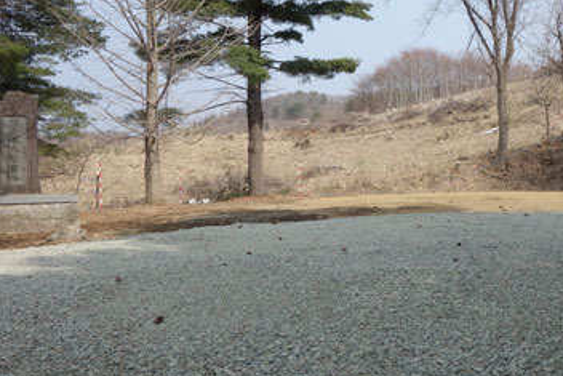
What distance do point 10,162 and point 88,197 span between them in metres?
10.5

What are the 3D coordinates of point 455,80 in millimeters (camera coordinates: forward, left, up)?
(68083, -19877, 12270)

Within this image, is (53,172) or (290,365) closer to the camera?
(290,365)

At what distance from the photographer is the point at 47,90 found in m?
16.7

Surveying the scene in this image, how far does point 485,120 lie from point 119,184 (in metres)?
19.1

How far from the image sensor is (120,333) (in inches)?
172

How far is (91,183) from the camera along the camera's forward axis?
25015 millimetres

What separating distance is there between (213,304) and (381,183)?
15097 mm

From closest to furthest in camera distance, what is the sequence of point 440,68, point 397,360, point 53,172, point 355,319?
point 397,360 → point 355,319 → point 53,172 → point 440,68

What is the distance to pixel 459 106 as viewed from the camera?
36.9 meters

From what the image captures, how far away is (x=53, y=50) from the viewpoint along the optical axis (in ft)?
53.5

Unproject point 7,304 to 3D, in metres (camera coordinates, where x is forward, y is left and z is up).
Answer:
(5.29, 2.08, -0.89)

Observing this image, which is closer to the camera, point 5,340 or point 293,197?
point 5,340

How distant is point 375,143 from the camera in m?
32.4

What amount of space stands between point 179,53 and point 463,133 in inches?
759

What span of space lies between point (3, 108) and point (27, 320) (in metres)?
7.58

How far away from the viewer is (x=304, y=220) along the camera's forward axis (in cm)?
1045

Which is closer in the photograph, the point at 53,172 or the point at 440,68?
the point at 53,172

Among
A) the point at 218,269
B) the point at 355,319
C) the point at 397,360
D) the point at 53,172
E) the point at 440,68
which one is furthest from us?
the point at 440,68

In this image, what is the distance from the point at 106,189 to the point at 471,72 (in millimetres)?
53283

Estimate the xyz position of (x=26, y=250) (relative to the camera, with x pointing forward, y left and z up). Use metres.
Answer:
(8.35, 3.09, -0.74)

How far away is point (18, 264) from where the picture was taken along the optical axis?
7.19 m

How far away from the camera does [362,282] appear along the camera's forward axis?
5.07 meters
